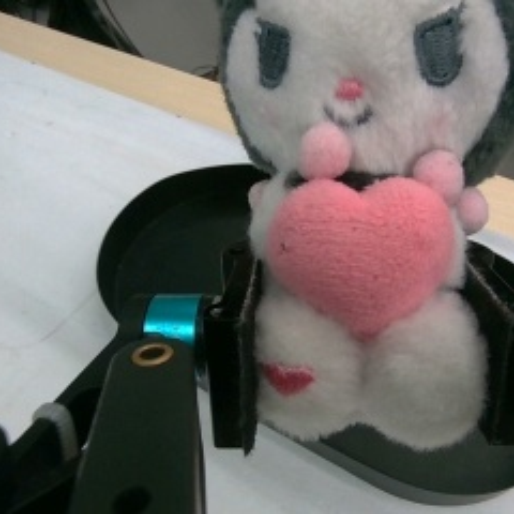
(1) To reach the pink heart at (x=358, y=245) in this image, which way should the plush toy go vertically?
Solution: down
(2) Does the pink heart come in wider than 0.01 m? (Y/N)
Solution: Y
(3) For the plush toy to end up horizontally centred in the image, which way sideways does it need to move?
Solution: left
